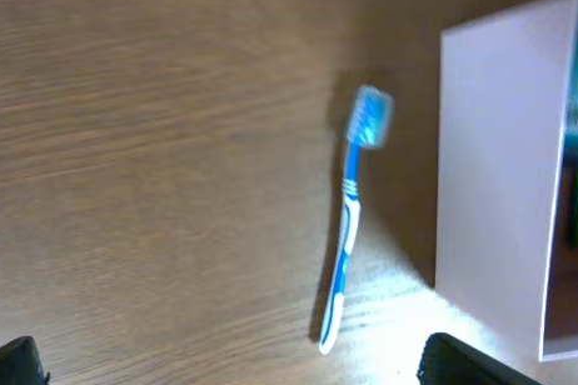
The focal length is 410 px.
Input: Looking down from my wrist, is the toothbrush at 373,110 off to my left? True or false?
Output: false
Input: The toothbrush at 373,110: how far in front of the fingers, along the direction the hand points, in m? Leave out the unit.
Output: 0.194
